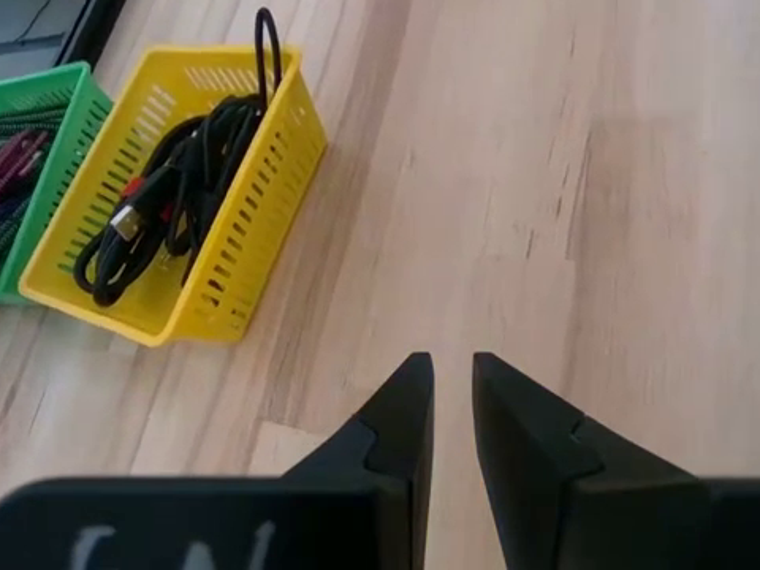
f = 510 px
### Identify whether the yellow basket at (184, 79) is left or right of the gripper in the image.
left

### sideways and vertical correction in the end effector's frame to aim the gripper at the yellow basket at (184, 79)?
left 13.9cm / up 6.9cm

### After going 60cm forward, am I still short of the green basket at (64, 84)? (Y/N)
N

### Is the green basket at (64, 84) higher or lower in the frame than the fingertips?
higher

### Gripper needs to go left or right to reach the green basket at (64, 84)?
left

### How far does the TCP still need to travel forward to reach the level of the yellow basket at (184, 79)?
~21.9cm

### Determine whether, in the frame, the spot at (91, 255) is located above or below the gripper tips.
above

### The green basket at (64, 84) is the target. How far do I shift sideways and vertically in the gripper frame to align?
left 22.7cm / up 6.8cm

